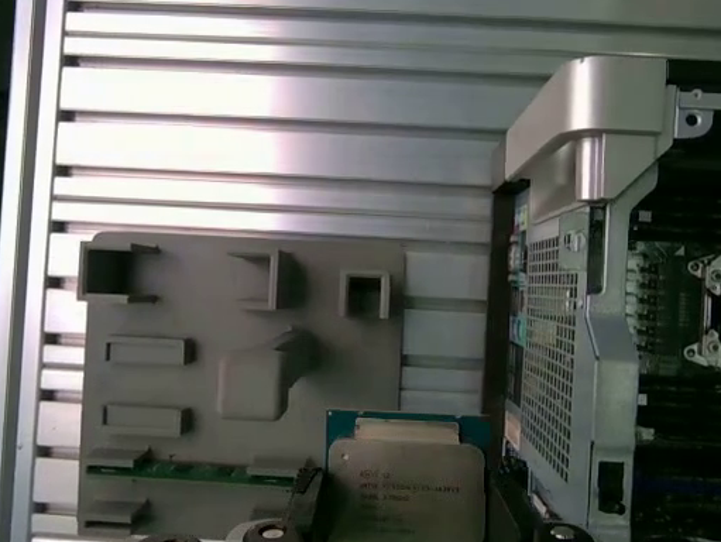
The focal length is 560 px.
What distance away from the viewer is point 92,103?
1.315ft

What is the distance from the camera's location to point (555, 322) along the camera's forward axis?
10.65 inches

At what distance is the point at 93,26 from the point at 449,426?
393 mm

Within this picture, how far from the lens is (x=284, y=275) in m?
0.364

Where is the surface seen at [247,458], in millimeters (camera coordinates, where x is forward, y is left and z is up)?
(383, 77, -128)

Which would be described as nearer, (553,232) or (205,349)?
(553,232)

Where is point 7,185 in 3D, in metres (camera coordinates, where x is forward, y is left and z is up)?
(0.401, 0.252, 0.061)

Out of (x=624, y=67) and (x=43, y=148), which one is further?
(x=43, y=148)

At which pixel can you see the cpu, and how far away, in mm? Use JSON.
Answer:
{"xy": [402, 511], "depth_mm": 150}

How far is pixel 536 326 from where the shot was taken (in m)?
0.302

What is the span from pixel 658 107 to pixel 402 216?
0.196m

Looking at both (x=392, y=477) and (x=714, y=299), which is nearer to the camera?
(x=392, y=477)

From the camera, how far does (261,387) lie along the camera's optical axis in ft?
0.797

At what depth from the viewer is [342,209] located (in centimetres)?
39.0

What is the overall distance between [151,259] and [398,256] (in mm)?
171

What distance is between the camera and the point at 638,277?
0.358 m

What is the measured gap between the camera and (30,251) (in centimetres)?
40.0

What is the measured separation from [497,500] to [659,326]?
0.269 meters
